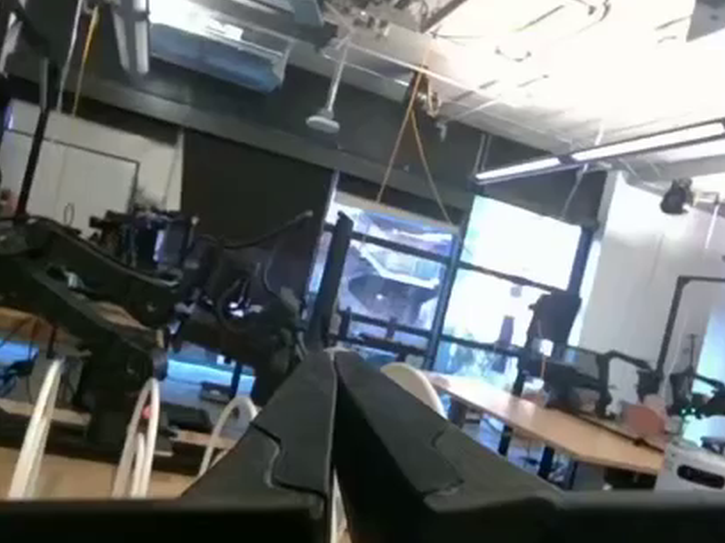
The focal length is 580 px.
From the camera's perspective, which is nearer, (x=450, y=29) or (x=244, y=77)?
(x=450, y=29)

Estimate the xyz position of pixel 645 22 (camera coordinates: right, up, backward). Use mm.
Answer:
(1482, 1319, -3243)

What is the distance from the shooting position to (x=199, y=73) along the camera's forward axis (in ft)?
14.107

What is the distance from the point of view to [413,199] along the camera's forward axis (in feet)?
15.596

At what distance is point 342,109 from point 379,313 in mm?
1649

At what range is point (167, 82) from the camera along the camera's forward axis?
13.852 feet

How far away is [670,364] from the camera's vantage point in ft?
13.282

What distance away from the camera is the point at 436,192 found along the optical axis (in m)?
4.799

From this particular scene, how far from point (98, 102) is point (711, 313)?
450.3 cm

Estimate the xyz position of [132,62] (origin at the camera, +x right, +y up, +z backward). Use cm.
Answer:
(-170.8, 155.4, -412.2)

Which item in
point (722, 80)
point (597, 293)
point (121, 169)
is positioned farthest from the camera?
point (597, 293)

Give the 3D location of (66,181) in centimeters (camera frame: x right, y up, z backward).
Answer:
(-209.9, 64.1, -388.2)

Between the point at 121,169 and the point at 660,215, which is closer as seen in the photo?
the point at 121,169

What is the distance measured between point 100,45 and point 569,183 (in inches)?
151.58

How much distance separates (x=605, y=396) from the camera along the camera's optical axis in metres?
3.802

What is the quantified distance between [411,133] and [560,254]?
1566 mm

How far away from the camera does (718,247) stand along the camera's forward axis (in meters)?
4.744

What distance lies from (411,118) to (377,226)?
928 millimetres

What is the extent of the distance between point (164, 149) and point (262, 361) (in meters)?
3.835

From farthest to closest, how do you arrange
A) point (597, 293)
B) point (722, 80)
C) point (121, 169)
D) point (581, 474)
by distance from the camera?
point (597, 293)
point (121, 169)
point (722, 80)
point (581, 474)

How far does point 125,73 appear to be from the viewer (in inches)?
162.29

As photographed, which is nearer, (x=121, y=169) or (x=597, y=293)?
(x=121, y=169)

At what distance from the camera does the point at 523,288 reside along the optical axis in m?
4.792
